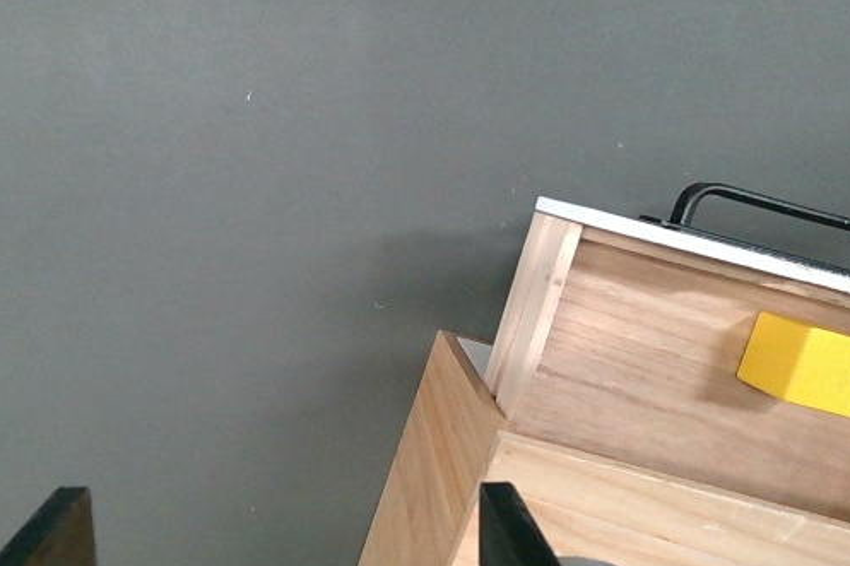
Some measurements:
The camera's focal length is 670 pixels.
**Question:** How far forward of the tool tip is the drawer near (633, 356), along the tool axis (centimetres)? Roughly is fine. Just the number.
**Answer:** 29

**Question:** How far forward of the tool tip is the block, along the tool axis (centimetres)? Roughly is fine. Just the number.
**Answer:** 24

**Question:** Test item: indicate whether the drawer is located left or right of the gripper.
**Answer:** right

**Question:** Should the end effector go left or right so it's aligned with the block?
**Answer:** right

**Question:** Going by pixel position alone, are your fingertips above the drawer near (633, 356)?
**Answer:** no

